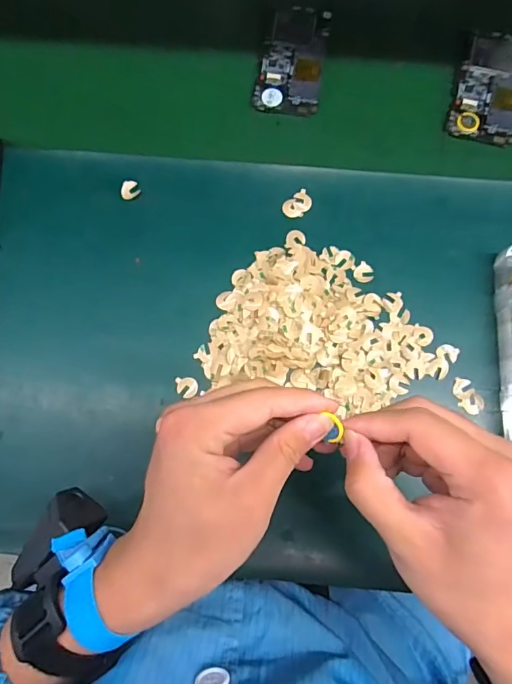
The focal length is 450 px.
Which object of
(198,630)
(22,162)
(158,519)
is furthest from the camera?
(22,162)

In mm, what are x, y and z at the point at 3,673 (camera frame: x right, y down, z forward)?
(-137, 180, 240)

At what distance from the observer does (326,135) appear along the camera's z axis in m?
0.443

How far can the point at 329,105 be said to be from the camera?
0.446 meters

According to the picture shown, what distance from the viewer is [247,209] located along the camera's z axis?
416 mm

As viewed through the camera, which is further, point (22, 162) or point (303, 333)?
point (22, 162)

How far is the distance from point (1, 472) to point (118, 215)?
24.6 cm

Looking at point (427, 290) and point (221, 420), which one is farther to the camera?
point (427, 290)

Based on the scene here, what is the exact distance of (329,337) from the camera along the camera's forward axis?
0.387 m

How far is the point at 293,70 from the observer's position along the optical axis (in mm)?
454

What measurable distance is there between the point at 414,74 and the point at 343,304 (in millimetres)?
241

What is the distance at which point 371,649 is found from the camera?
35.6 centimetres

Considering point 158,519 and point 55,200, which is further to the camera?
point 55,200

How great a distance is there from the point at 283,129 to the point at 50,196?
231mm

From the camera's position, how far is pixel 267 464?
0.241 metres

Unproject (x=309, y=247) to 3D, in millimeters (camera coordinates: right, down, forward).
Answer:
(48, -85, 411)

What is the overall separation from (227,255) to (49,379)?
7.48 inches

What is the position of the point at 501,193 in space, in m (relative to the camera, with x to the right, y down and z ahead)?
(0.221, -0.133, 0.414)

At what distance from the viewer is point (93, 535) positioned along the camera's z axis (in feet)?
0.902

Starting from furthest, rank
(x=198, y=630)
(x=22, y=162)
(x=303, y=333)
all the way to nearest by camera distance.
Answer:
(x=22, y=162), (x=303, y=333), (x=198, y=630)

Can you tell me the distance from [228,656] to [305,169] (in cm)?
38.7

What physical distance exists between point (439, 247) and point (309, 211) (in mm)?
122

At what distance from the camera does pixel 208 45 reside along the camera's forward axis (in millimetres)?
664
